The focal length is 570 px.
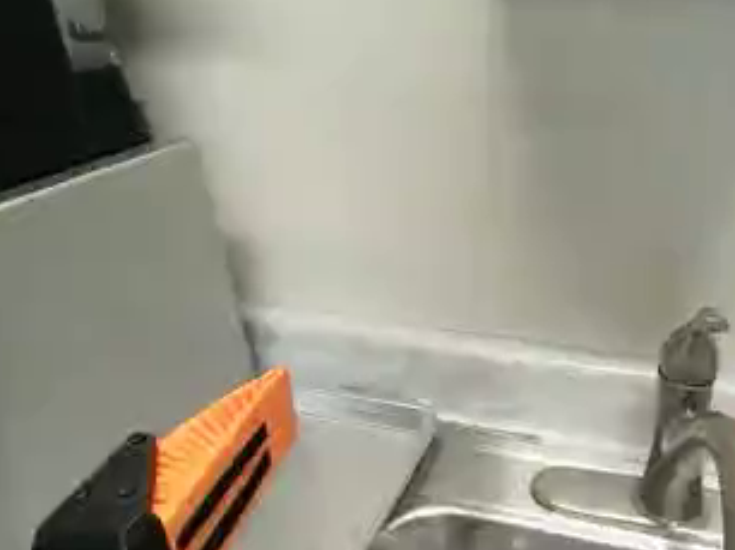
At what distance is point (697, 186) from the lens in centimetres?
46.1

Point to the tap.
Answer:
(690,455)

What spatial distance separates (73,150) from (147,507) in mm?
468

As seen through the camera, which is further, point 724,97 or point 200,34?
point 200,34

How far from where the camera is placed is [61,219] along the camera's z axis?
505 millimetres

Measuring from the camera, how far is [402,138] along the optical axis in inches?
22.82

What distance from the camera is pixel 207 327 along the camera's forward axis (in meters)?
0.662

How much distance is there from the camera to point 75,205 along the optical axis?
0.514m

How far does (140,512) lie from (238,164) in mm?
592

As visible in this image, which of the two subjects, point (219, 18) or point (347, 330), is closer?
point (219, 18)

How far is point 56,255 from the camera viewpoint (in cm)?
50.6

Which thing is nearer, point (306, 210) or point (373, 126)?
point (373, 126)

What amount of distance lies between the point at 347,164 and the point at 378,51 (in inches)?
4.86

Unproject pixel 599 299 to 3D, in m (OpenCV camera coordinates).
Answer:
(0.234, 0.027, 0.554)

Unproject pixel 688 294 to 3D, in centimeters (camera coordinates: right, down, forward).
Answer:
(30.9, 2.1, 50.8)

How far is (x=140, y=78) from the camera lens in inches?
27.44

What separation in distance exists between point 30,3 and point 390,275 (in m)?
0.379

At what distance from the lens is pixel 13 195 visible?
1.585ft
